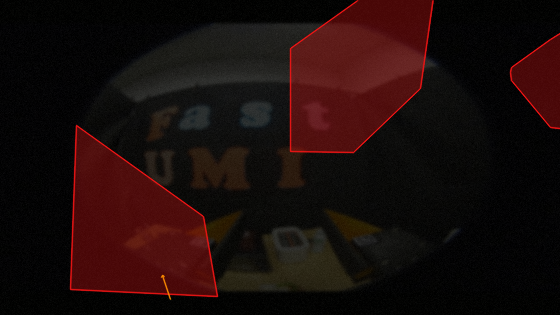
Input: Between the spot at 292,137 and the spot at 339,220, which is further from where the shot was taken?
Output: the spot at 292,137
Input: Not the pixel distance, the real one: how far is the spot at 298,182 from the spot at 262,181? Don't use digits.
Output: eight inches
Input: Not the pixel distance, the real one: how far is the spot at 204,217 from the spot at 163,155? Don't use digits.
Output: twenty-two inches
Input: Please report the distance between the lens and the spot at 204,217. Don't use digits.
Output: twenty-eight inches
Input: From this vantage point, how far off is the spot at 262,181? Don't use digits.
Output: twenty-eight inches
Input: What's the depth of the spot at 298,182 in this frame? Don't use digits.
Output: twenty-eight inches
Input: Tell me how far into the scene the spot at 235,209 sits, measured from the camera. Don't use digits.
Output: twenty-eight inches
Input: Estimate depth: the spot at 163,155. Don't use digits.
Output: twenty-seven inches
